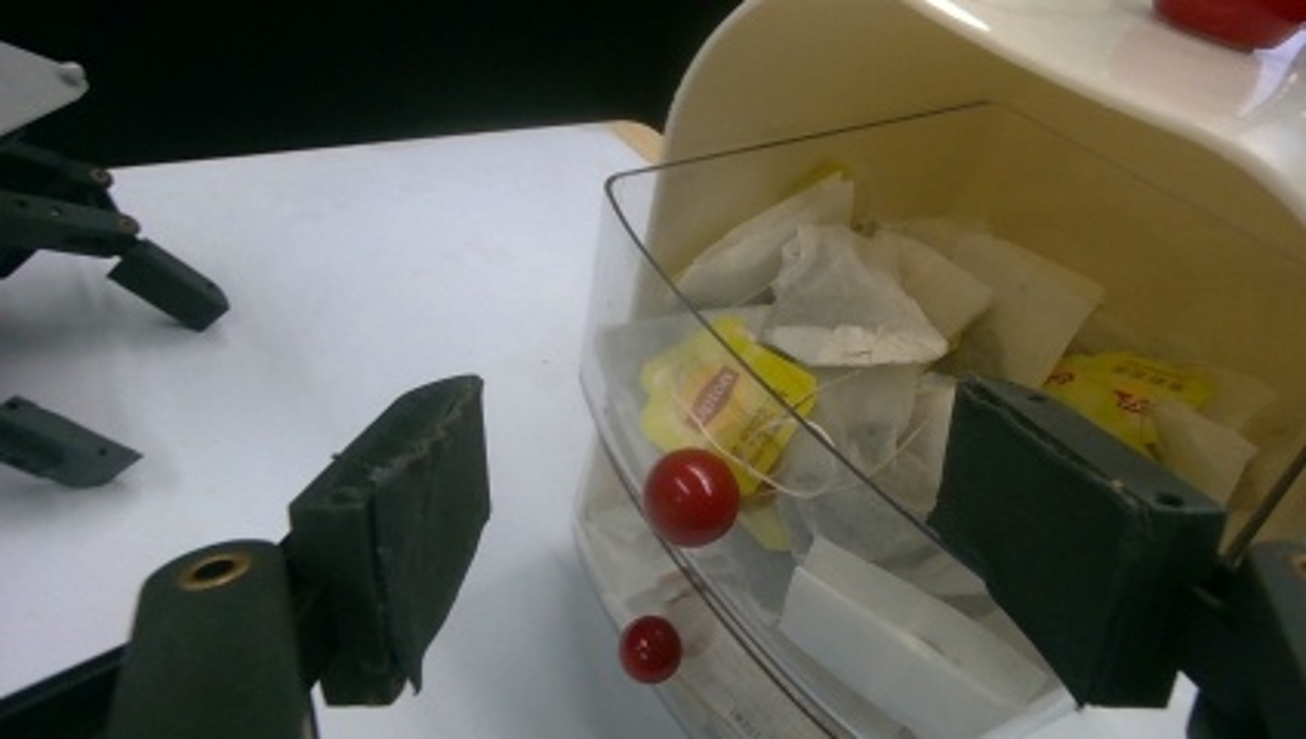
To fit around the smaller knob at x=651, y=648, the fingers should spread 0.016 m.
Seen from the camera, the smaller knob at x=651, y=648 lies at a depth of 0.177 m.
